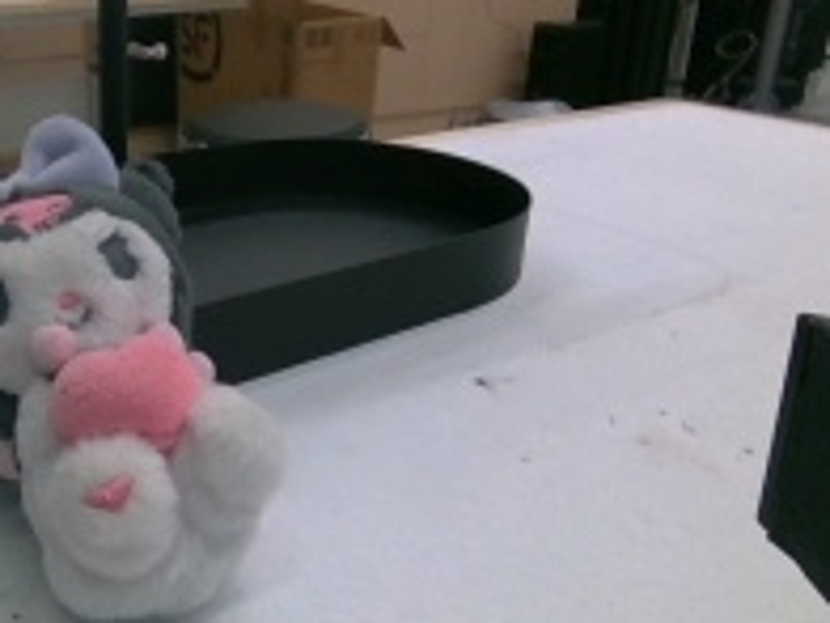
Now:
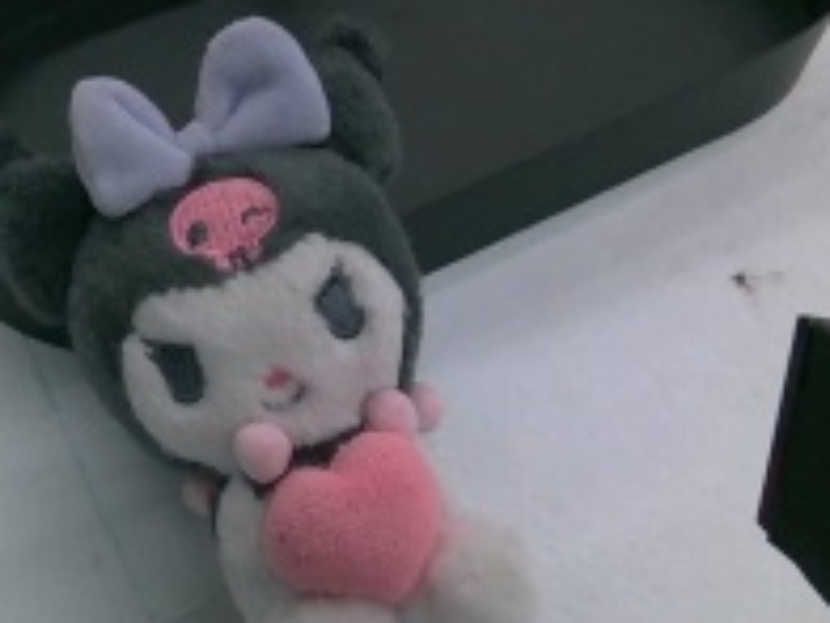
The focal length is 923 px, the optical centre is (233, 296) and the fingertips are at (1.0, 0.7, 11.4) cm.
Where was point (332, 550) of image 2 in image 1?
[104, 386]
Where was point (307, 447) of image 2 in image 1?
[90, 346]
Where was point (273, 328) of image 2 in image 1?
[65, 260]
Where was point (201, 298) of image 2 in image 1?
[10, 246]
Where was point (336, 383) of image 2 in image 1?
[117, 309]
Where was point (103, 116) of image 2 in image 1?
out of view
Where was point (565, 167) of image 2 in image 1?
[328, 301]
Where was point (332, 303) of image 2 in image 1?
[112, 252]
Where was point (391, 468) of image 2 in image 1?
[159, 345]
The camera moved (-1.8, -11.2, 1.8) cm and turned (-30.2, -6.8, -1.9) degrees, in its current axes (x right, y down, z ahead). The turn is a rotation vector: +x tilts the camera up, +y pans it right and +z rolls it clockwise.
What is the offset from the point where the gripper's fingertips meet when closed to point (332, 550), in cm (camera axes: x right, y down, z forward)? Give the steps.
Match in image 1: (104, 386)
Lens distortion: small
With the camera's turn undone = (104, 386) rotated by (30.2, 6.8, 1.9) degrees = (216, -129)
Parallax in y = -129 - 550 = -679 px
Pixels from centre = -129 - 296 = -425 px
Depth = (focal length * move down - pixels from centre * move ahead) / parallax = (923 * (-11.2) - (-425) * 1.8) / (-679) = (-10337.6 - (-765)) / (-679) = -9572.6 / (-679) = 14.1 cm
Right of the camera = (x - centre x) * depth / focal length = (332 - 233) * 14.1 / 923 = 1.5 cm
Down from the camera = (y - centre y) * depth / focal length = (550 - 296) * 14.1 / 923 = 3.9 cm
From the fingertips = (right, down, depth) - fingertips = (1.5, 3.9, 14.1) - (1.0, 0.7, 11.4) = (0.5, 3.2, 2.7) cm
Would the fingertips close on that exact spot? no
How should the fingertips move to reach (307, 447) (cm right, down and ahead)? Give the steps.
Match in image 1: (90, 346)
Lens distortion: small
With the camera's turn undone = (90, 346) rotated by (30.2, 6.8, 1.9) degrees = (200, -178)
Parallax in y = -178 - 447 = -625 px
Pixels from centre = -178 - 296 = -474 px
Depth = (focal length * move down - pixels from centre * move ahead) / parallax = (923 * (-11.2) - (-474) * 1.8) / (-625) = (-10337.6 - (-853.2)) / (-625) = -9484.4 / (-625) = 15.2 cm
Right of the camera = (x - centre x) * depth / focal length = (307 - 233) * 15.2 / 923 = 1.2 cm
Down from the camera = (y - centre y) * depth / focal length = (447 - 296) * 15.2 / 923 = 2.5 cm
From the fingertips = (right, down, depth) - fingertips = (1.2, 2.5, 15.2) - (1.0, 0.7, 11.4) = (0.2, 1.8, 3.8) cm
Would the fingertips close on that exact spot? no
